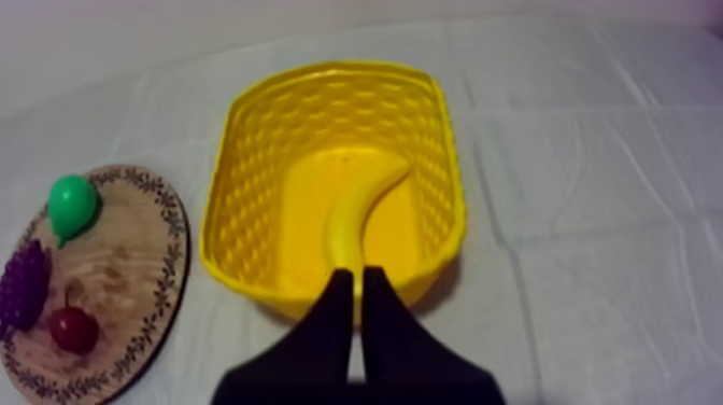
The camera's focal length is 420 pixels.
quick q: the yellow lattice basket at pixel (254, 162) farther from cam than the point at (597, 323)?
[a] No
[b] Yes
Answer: [b]
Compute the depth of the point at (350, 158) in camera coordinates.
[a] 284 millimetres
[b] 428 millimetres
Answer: [b]
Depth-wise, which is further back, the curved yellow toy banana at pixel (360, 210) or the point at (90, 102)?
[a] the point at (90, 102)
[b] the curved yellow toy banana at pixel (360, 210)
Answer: [a]
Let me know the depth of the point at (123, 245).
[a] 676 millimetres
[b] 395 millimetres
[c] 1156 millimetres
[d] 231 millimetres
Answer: [b]
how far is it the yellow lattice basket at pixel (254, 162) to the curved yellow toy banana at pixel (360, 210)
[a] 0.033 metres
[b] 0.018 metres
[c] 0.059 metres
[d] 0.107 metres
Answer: [d]
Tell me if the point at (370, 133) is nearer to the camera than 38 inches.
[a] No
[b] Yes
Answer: [b]
